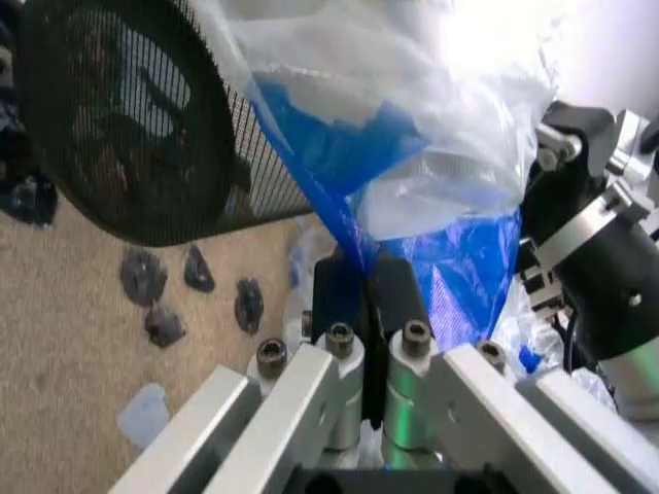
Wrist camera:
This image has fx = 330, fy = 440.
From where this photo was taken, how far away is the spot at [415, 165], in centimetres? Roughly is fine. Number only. 11
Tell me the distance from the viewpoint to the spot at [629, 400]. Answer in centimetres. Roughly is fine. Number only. 21
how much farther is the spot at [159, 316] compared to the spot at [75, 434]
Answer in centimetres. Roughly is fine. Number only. 11
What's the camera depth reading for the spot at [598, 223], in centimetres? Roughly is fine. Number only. 20
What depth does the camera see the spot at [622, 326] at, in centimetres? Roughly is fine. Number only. 20
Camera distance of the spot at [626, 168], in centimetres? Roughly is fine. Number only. 22
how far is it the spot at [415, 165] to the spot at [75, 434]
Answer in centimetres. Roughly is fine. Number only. 38
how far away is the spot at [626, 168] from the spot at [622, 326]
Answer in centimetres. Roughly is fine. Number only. 8
